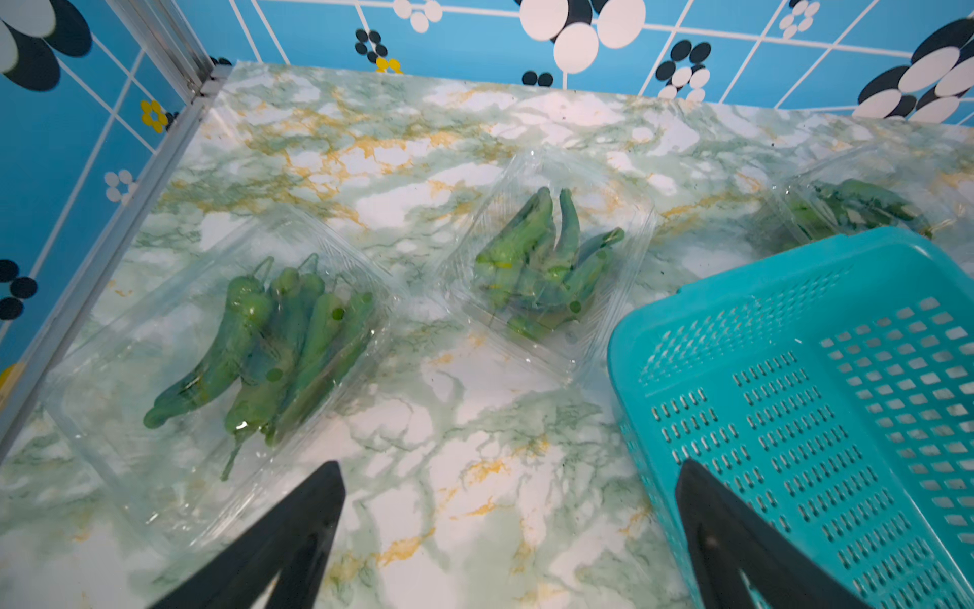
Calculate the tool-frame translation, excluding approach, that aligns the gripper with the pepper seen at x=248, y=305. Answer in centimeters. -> Left 17.4 centimeters, down 2.7 centimeters.
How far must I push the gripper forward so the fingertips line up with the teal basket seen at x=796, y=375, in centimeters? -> 17.0 centimeters.
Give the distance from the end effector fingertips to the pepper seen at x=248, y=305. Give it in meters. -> 0.224 meters.
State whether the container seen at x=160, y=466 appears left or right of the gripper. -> Left.
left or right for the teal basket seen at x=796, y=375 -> Right.
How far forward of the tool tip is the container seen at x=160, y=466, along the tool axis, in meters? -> 0.092 meters.
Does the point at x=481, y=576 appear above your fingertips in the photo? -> No.
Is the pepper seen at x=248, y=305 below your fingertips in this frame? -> No.
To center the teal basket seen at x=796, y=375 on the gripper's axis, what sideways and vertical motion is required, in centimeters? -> Right 25.6 centimeters, down 11.2 centimeters.
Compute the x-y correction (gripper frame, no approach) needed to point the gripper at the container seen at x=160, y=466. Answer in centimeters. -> Left 23.1 centimeters, down 11.7 centimeters.
